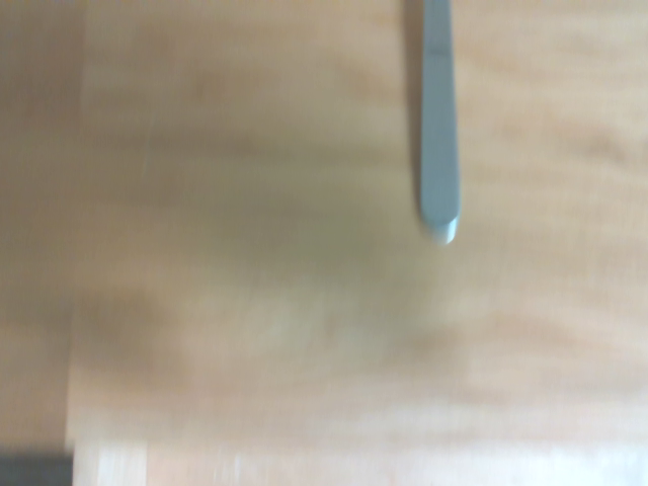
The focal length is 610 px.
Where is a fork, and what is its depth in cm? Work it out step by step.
Location: (439, 141)
Opposite edges: (421, 122), (456, 122)
Span in the image = 456 - 421 = 35 px
Actual span ≈ 1.1 cm
Distance = focal length · actual span / span in the image = 610 · 1.1 / 35 = 19.2 cm
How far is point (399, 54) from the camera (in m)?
0.207
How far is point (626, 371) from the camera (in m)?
0.201
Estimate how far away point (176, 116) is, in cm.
20.5
